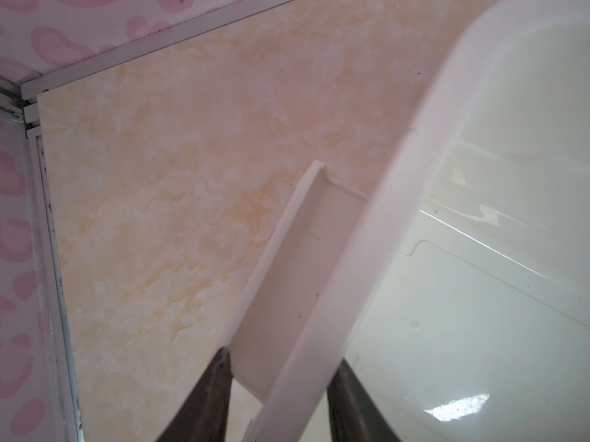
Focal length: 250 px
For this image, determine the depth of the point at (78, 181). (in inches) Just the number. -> 10.5
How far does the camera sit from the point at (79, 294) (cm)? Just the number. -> 25.9
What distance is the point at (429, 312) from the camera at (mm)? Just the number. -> 230
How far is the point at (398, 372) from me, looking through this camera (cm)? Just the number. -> 22.8
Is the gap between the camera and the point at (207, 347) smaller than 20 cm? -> Nope
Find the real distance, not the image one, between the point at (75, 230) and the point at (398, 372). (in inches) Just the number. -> 14.3
